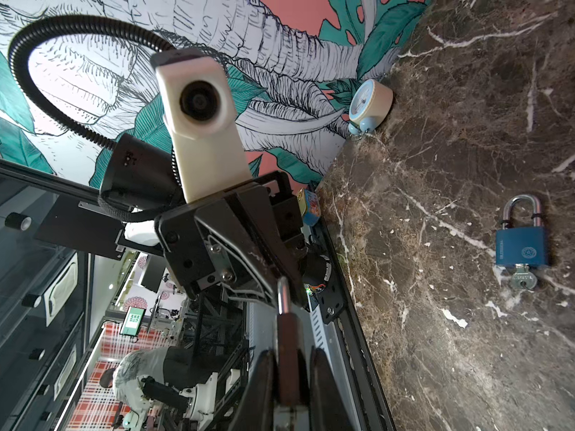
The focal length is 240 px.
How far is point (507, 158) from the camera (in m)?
0.277
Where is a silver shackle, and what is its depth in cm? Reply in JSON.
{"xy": [506, 222], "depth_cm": 25.5}
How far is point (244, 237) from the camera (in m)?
0.130
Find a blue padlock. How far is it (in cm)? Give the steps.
Pixel: (520, 243)
Opposite edges: (520, 194), (522, 264)
Span in the image = √((522 - 520)² + (264 - 194)²) = 70 px
True span ≈ 7.1 cm
Depth = focal length × true span / span in the image = 240 × 7.1 / 70 = 24.3 cm
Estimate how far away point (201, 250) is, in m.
0.166
